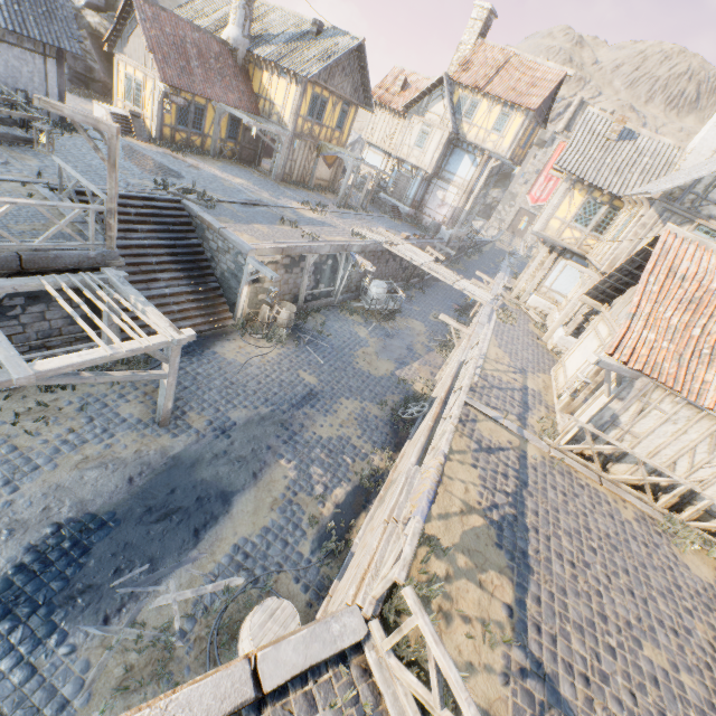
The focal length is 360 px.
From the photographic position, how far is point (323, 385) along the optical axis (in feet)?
45.2

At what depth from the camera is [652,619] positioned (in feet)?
21.7

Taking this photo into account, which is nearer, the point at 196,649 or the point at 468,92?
the point at 196,649

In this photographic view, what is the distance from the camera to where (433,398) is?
14.3 m

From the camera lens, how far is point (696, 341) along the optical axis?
875 cm

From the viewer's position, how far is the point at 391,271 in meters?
24.1

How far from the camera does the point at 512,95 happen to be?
2431cm

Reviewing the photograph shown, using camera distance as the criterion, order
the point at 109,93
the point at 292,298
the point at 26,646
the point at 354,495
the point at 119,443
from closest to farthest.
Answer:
the point at 26,646
the point at 119,443
the point at 354,495
the point at 292,298
the point at 109,93

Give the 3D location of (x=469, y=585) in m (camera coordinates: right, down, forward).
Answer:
(1.78, 3.65, 5.73)

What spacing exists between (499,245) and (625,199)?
2674 centimetres

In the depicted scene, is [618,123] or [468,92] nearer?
[618,123]

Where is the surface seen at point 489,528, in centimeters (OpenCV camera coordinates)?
(251, 326, 684)

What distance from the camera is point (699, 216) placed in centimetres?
1346

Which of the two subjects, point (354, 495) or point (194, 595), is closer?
point (194, 595)

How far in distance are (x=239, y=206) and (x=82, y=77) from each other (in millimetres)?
16318

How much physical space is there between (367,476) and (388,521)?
4.87 m

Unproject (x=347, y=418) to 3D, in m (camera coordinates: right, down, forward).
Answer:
(-0.38, 2.18, 12.78)

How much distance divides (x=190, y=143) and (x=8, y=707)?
24070 mm

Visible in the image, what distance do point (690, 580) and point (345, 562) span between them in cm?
764

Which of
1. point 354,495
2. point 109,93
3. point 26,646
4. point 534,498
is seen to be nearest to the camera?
point 26,646

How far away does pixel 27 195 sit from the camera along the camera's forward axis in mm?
10078

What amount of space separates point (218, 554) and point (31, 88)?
64.2 ft

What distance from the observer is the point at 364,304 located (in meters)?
19.9
